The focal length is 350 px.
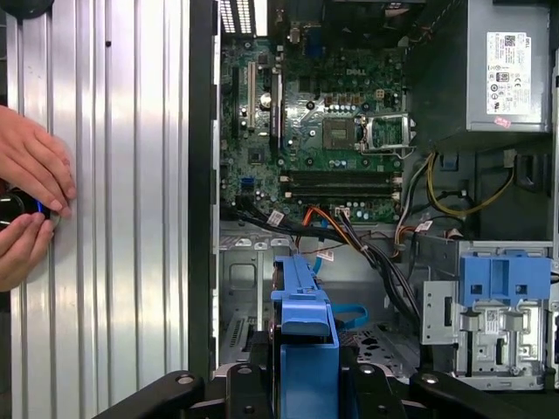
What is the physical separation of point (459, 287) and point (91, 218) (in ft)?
1.522

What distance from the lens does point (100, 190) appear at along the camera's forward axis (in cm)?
48.1

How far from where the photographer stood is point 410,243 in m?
0.432

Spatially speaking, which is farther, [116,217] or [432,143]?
[116,217]

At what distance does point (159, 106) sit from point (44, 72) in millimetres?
165

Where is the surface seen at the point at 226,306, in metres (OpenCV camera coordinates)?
(-0.071, 0.127, 0.478)

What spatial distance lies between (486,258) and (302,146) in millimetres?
256

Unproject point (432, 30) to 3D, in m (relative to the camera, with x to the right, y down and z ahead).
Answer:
(0.178, -0.211, 0.393)

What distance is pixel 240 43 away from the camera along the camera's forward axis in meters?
0.462

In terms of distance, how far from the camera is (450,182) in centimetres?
48.1

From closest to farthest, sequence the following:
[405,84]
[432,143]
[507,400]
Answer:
1. [507,400]
2. [432,143]
3. [405,84]

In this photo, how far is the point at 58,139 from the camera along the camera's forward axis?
1.565ft

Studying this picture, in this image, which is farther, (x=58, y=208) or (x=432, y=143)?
(x=58, y=208)

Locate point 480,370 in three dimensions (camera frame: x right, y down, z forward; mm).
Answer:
(196, 151, 331)

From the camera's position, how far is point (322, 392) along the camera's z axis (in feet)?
0.403

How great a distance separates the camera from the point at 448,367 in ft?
1.122

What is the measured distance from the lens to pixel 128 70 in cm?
47.9

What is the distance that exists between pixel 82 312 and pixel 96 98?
0.988 ft

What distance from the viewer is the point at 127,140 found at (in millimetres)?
481

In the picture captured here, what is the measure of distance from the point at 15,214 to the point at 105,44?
0.845 ft

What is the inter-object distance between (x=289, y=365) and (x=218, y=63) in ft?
0.906

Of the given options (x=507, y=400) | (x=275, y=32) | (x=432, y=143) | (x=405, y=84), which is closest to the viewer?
(x=507, y=400)

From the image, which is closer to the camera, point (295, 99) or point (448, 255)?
point (448, 255)
